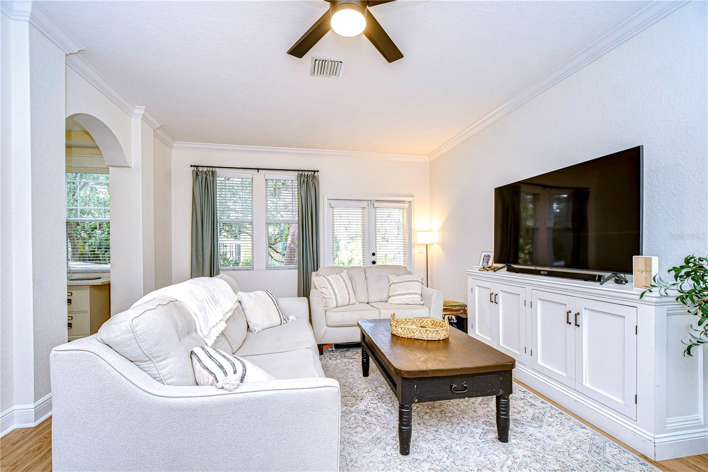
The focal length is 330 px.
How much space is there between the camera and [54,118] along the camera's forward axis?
2.37 m

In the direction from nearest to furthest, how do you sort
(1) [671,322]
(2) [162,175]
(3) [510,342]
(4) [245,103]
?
(1) [671,322], (3) [510,342], (4) [245,103], (2) [162,175]

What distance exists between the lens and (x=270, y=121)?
4074mm

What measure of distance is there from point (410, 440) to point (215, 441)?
3.82ft

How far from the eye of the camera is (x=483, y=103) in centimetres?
358

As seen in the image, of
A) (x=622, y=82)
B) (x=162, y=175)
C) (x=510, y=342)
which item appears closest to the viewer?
(x=622, y=82)

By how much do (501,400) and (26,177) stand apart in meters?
3.26

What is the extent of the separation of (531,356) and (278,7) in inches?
126

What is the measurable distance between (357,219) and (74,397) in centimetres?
455

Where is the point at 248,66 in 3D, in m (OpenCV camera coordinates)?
(-0.89, -1.43, 2.81)

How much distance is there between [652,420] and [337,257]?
4.21 metres

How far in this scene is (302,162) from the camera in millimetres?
5395

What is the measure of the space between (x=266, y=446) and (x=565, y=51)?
3.30 meters

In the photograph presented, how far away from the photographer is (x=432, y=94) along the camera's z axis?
3.35 m

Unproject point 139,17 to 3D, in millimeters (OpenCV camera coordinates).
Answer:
(-1414, -1443, 2207)

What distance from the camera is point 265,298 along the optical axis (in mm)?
3232

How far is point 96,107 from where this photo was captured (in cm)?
301

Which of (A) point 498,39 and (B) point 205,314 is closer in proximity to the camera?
(B) point 205,314

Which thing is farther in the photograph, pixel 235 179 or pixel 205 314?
pixel 235 179

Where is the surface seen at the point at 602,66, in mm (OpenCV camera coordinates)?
(1888, -1290, 2543)

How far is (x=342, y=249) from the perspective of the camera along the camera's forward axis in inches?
218

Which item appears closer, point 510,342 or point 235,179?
point 510,342

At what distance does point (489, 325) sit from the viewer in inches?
131
